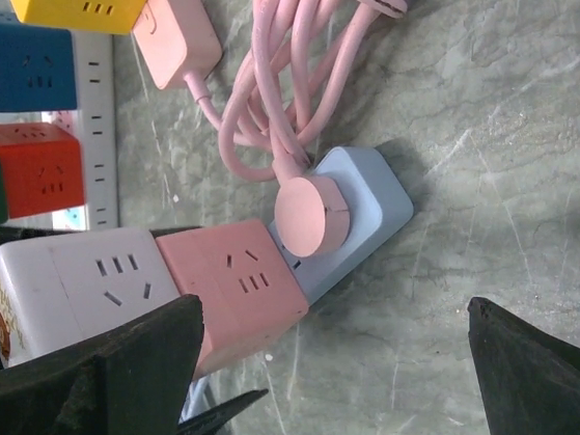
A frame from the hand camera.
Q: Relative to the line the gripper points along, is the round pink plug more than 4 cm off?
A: no
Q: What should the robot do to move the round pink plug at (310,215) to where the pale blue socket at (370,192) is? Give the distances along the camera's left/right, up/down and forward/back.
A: right: 2.6 cm / up: 1.0 cm / back: 0.2 cm
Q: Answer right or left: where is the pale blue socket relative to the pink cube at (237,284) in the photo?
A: right
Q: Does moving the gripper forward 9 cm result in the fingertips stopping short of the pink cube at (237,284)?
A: no
